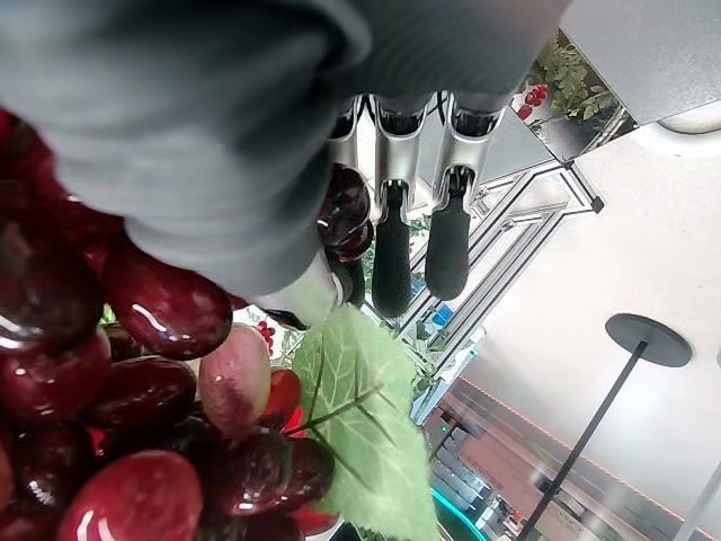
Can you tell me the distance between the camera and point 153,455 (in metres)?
0.082

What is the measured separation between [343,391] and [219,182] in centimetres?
8.7

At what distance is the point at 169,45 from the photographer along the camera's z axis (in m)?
0.042

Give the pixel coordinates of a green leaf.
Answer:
(361, 383)

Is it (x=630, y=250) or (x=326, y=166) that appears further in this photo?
(x=630, y=250)

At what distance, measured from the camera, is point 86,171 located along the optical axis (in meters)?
0.052

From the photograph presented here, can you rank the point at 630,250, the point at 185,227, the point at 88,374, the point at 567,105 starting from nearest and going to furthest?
the point at 185,227
the point at 88,374
the point at 567,105
the point at 630,250

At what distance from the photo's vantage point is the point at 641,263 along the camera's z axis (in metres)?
1.153

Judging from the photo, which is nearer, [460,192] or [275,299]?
[275,299]

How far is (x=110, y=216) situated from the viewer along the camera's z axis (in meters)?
0.079

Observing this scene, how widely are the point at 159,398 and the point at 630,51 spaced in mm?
471

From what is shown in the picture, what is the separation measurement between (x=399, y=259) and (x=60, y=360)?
13.1 cm

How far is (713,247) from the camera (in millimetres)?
956

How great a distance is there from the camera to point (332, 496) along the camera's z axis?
0.382 ft

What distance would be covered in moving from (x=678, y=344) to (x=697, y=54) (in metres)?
1.437

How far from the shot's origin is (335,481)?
11.7 cm

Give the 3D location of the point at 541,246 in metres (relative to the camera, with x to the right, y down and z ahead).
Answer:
(0.571, -0.120, 1.028)

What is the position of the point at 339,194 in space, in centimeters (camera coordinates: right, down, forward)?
(-0.1, -3.0, 11.4)
